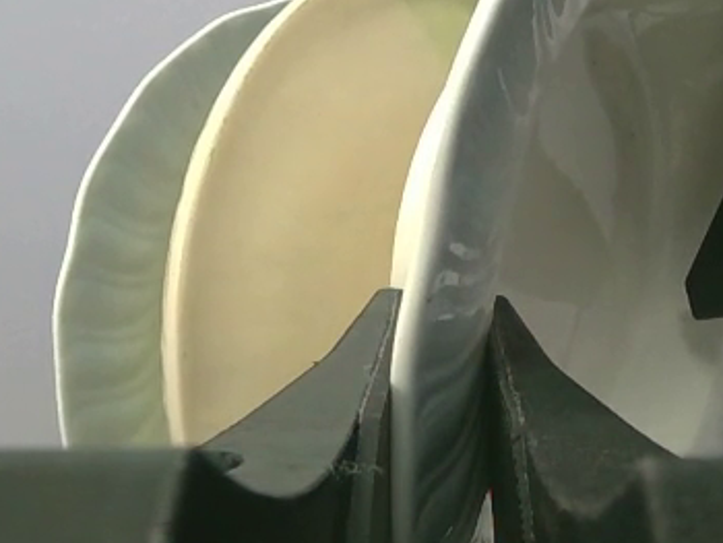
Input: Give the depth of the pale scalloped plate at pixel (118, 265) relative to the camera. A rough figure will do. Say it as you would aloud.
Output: Twenty centimetres.
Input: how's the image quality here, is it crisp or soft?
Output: it's a bit soft and blurry, especially on the gripper parts at the bottom edge.
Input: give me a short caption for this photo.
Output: gripper holding a dish beside pale plates
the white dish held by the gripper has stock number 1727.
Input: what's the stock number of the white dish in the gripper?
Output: the white dish's stock number is 1727.
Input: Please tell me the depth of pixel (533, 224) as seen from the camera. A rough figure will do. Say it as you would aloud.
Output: Seventeen centimetres.
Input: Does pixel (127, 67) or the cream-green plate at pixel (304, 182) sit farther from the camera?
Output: Pixel (127, 67).
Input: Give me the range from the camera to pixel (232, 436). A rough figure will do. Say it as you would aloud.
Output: Nine centimetres.
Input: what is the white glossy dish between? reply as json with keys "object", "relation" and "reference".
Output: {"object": "white glossy dish", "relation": "between", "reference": "dark gripper jaws"}
